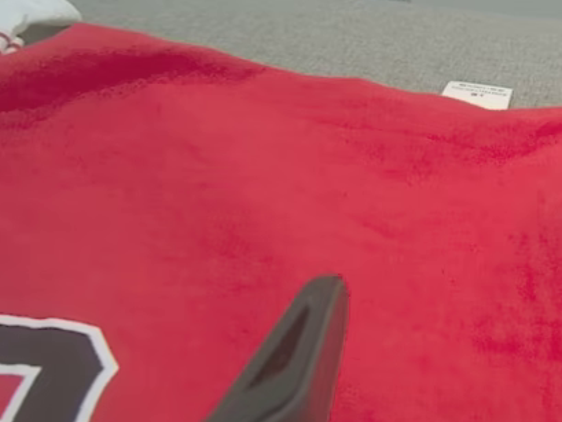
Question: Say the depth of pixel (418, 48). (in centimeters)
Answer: 29.2 centimeters.

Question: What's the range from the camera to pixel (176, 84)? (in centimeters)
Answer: 24.4 centimeters.

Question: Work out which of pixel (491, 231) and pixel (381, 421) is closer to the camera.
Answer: Pixel (381, 421).

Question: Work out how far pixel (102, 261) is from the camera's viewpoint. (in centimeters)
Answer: 19.8 centimeters.

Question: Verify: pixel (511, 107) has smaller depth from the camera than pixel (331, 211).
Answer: No.

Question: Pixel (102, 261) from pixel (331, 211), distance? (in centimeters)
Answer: 6.2 centimeters.

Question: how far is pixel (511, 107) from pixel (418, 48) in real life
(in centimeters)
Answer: 6.4 centimeters.

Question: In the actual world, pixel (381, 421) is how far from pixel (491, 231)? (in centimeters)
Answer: 6.6 centimeters.

